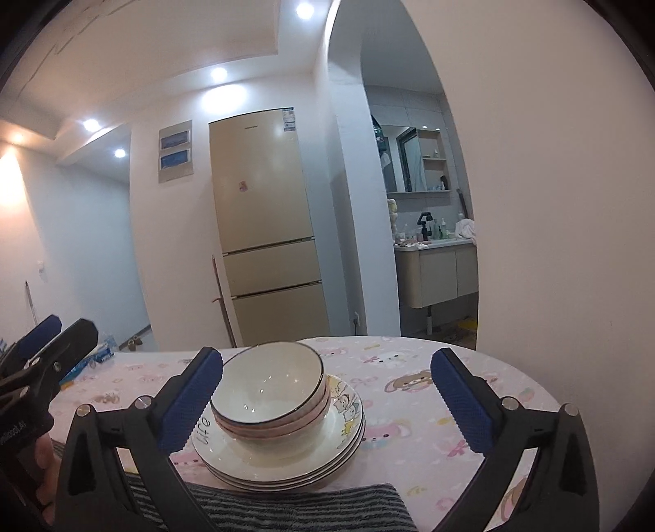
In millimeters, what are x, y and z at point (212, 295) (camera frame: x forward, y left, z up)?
(1776, 872, -147)

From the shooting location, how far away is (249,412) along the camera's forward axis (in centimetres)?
21.7

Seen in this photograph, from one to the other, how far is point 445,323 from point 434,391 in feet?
6.852

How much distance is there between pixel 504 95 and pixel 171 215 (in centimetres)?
208.0

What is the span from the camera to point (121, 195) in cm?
273.2

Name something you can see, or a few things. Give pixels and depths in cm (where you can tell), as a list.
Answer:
- striped cloth (303, 508)
- table (409, 434): 24.5 cm
- plates (348, 430): 23.1 cm

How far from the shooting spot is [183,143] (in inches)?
62.84

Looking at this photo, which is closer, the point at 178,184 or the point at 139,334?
the point at 178,184

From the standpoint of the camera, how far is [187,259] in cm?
172.1

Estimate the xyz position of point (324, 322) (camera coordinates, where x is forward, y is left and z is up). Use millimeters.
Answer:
(1445, 18, -268)

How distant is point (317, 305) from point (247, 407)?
120.1 cm

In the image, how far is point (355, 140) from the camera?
141.2 centimetres

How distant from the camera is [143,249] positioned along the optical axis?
164.8 centimetres

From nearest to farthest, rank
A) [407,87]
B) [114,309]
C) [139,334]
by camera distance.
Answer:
1. [407,87]
2. [114,309]
3. [139,334]

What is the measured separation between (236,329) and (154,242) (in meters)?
0.978

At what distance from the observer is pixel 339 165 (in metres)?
1.532

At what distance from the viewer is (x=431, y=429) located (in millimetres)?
244

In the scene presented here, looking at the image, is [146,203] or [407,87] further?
[407,87]
